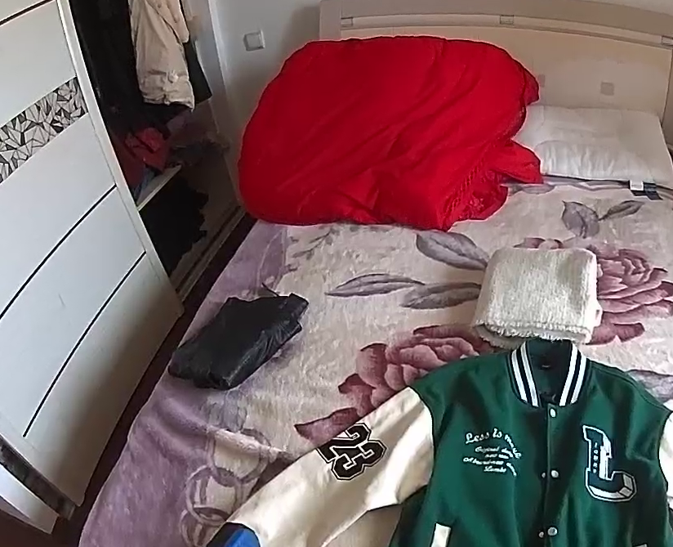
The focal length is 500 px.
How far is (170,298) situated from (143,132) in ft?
2.79

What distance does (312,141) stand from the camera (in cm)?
190.1

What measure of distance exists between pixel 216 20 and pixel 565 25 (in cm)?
181.9

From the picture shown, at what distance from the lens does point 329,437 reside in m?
1.16

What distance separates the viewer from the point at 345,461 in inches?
42.03

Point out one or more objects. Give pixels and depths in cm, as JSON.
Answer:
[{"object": "folded black garment", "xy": [241, 339], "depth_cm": 143.2}, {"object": "green varsity jacket", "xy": [543, 527], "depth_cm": 83.4}, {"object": "folded cream knit", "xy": [539, 294], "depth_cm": 128.2}, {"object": "red quilt", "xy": [380, 127], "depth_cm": 183.4}]

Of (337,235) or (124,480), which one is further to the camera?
(337,235)

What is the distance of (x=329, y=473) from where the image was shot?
3.455 ft

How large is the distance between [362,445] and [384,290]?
567 millimetres

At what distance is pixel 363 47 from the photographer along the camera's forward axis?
2033mm

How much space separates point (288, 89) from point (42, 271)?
1.20 m

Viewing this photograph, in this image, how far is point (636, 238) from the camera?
1.56 metres

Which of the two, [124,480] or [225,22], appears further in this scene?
[225,22]

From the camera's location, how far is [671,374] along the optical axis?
3.577ft

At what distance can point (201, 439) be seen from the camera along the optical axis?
123.5cm

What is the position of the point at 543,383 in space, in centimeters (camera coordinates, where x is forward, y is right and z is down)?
(112.0, 50.0, 26.2)

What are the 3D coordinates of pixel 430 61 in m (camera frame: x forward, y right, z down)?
(1.905, 0.332, -0.876)

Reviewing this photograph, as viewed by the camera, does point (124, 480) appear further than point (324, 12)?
No
